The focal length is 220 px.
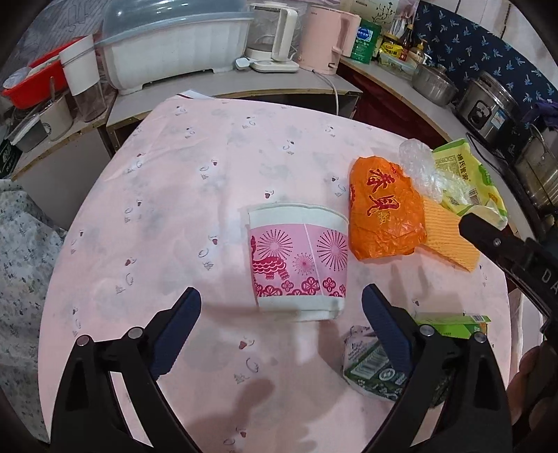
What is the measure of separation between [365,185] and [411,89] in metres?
0.668

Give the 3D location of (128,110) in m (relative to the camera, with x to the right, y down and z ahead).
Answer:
(-0.330, -0.253, 0.331)

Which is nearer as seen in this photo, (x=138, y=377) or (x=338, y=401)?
(x=138, y=377)

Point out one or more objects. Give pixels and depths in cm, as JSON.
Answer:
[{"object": "round worktop", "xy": [195, 194], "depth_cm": 21.7}]

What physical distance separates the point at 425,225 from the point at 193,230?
9.74 inches

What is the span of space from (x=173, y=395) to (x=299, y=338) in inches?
4.64

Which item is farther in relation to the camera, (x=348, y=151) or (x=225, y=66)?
(x=225, y=66)

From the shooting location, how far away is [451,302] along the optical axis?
0.187 metres

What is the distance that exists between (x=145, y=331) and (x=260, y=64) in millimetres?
629

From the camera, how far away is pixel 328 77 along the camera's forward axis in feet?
1.794

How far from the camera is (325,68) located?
21.40 inches

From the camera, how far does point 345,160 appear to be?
281 mm

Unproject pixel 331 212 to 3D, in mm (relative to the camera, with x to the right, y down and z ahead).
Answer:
(45, -12, 181)

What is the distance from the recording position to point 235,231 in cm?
20.1

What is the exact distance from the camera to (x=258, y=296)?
0.153m

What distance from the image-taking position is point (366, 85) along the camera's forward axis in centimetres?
55.9

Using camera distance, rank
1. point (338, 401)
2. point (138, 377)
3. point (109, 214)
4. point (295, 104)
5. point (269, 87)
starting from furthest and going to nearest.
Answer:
point (295, 104) → point (269, 87) → point (109, 214) → point (338, 401) → point (138, 377)

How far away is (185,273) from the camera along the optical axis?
6.80 inches
